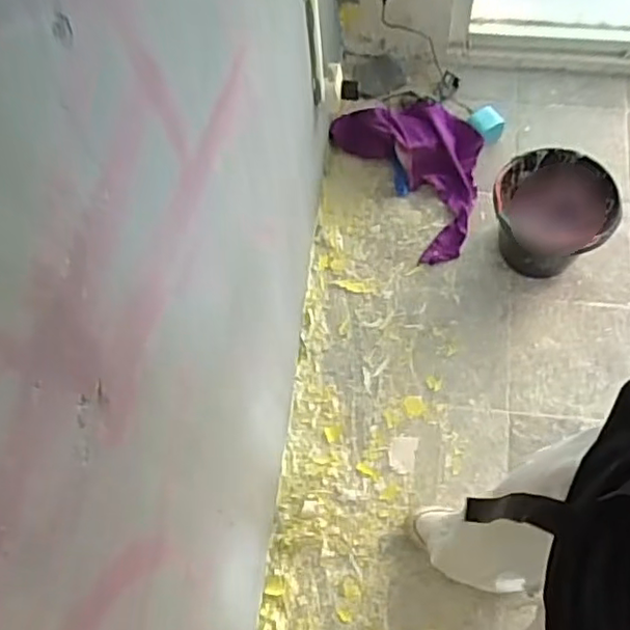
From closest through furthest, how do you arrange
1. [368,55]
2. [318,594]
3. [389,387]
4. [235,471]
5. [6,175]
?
[6,175] → [235,471] → [318,594] → [389,387] → [368,55]

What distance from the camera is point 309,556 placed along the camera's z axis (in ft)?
4.446

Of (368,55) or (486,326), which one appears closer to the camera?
(486,326)

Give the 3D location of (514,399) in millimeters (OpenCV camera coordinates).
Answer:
(465, 198, 1473)

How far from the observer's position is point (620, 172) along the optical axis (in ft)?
5.718

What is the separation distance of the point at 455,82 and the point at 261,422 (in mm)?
1218

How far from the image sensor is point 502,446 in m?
1.427

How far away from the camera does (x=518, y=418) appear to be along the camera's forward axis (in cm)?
145.3

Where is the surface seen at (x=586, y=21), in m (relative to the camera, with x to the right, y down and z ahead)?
(0.766, -0.815, 1.872)

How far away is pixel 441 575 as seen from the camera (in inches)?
51.60

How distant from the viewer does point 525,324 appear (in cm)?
157.1

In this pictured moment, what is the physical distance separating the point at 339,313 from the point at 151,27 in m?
0.719

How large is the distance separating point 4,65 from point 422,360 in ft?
4.103

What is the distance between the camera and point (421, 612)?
1.285 metres

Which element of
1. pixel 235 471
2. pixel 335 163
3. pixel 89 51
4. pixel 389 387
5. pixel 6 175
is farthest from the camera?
pixel 335 163

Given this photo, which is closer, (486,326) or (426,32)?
(486,326)

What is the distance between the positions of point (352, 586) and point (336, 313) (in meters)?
0.640

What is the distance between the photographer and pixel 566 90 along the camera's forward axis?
1.887 meters

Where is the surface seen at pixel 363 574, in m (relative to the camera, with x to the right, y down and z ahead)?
(0.105, 0.555, 1.331)

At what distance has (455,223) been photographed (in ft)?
5.642

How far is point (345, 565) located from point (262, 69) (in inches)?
41.47

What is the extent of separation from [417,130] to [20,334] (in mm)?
1523
